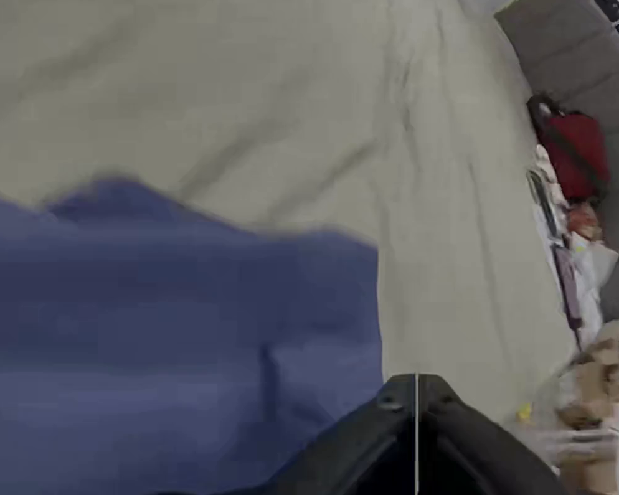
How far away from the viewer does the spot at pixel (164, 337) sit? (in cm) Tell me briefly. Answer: Seen from the camera, the spot at pixel (164, 337) lies at a depth of 14.6 centimeters.
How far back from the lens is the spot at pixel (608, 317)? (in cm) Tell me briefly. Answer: Along the camera's viewing axis, the spot at pixel (608, 317) is 64.7 centimeters out.
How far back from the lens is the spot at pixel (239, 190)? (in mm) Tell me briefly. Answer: Relative to the camera, the spot at pixel (239, 190) sits at a depth of 201 millimeters.
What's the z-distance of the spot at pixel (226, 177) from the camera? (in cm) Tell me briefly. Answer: The spot at pixel (226, 177) lies at roughly 19.8 centimeters from the camera.
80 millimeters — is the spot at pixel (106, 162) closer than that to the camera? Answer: no
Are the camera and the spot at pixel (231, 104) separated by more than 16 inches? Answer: no
